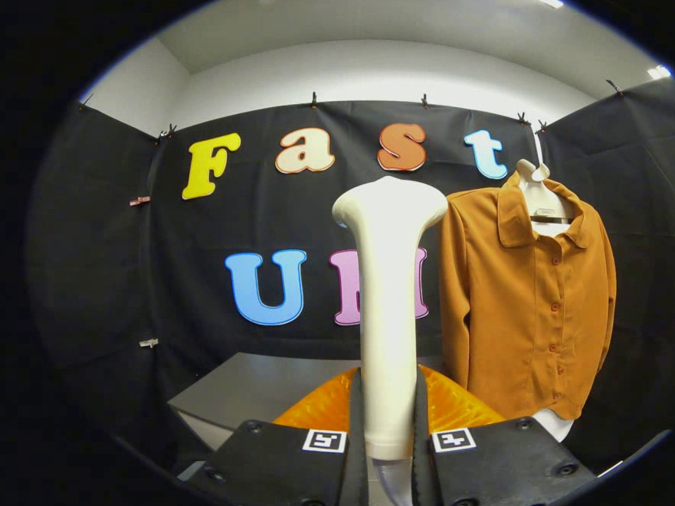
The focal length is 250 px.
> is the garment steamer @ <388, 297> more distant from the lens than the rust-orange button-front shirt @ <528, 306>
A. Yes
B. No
B
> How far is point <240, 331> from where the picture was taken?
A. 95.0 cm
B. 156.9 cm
A
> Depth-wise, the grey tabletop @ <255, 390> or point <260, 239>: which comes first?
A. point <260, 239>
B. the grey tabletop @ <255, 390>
B
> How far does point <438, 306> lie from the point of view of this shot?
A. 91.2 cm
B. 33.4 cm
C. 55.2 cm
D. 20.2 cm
A
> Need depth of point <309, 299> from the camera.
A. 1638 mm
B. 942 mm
B
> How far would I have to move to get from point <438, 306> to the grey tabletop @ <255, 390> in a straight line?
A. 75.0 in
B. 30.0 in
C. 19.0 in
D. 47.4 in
B
